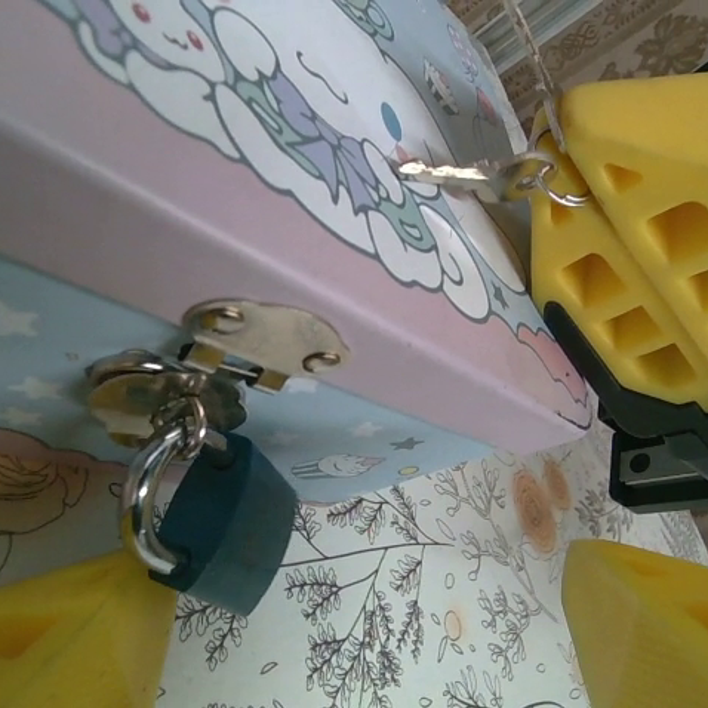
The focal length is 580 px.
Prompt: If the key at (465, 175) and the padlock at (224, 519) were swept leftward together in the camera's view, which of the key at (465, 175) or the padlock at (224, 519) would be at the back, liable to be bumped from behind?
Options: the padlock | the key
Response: the key

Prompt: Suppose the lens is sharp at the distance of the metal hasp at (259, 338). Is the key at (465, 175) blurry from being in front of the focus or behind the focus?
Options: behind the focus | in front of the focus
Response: behind the focus

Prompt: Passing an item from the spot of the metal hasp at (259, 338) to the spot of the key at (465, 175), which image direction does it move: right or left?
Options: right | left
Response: right

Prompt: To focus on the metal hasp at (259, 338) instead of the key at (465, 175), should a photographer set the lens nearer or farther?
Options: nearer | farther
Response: nearer

